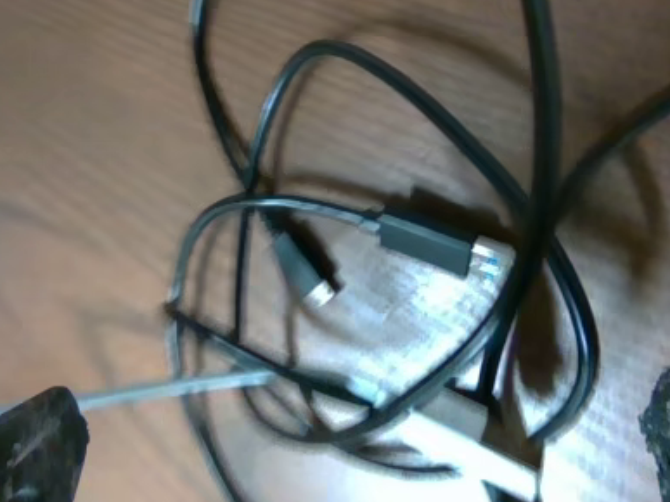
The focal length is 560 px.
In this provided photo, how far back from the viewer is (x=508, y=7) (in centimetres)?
14.1

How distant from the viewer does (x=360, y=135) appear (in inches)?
6.71

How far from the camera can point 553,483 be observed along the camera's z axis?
0.16 m

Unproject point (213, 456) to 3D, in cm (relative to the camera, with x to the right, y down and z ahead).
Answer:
(-4.9, 8.3, 23.2)

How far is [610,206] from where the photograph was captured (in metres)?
0.14

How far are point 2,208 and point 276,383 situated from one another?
0.18m

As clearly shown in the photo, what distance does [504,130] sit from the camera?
0.484 feet

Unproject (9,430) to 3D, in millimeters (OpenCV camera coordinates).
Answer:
(-45, 25, 79)

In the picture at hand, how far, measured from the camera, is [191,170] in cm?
21.0

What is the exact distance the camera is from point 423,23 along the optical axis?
15.4 cm

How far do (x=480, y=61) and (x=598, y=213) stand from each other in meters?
0.05

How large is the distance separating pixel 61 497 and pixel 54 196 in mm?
199

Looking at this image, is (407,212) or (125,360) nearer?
(407,212)

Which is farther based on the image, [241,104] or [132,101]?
[132,101]

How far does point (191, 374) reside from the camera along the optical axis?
231 millimetres

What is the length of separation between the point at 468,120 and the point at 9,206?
0.24 m

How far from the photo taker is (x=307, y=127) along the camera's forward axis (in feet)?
0.59

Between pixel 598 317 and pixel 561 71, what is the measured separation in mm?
63

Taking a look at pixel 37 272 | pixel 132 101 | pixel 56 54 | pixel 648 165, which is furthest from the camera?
pixel 37 272

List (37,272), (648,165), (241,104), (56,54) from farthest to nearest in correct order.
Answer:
1. (37,272)
2. (56,54)
3. (241,104)
4. (648,165)

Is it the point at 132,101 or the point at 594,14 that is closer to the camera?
the point at 594,14

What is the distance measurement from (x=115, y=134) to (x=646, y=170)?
0.19 meters

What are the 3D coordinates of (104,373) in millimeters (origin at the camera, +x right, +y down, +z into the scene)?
(-106, 56, 262)
